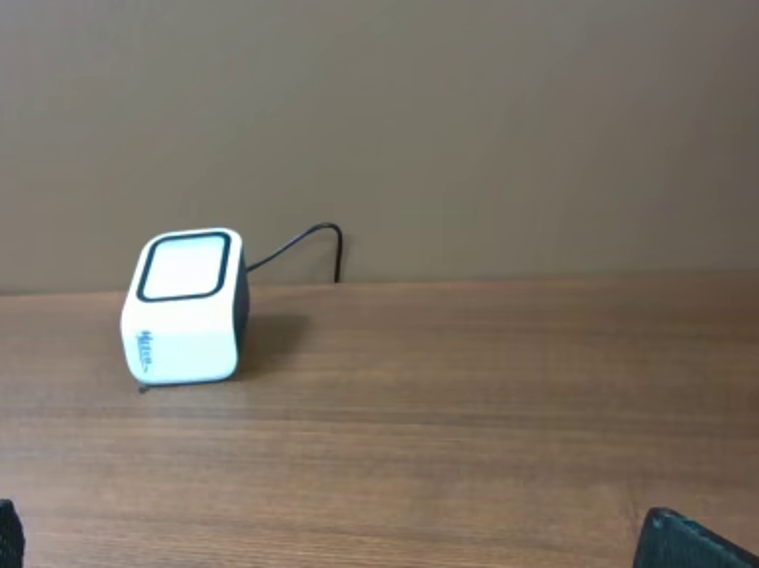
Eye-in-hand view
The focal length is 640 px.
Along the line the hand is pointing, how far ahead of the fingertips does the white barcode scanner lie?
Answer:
roughly 37.2cm
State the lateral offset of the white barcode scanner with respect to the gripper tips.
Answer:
left by 11.0cm
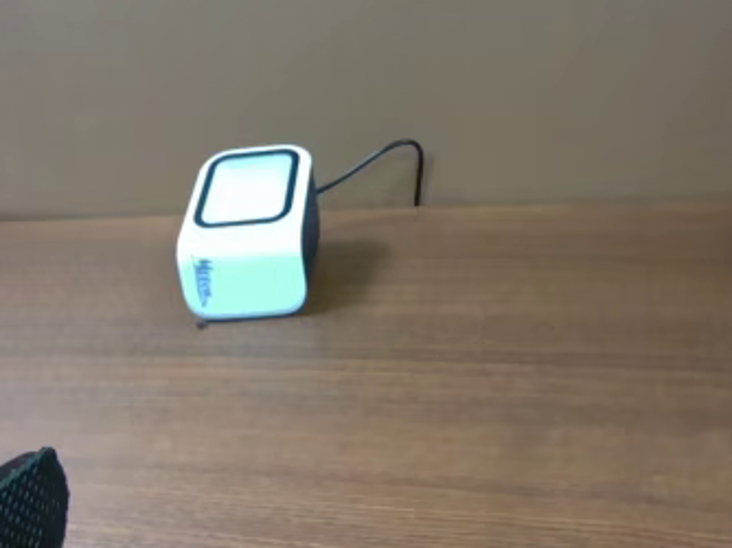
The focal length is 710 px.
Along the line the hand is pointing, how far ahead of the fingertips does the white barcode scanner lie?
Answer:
roughly 36.3cm
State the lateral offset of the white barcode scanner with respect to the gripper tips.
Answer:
left by 11.2cm
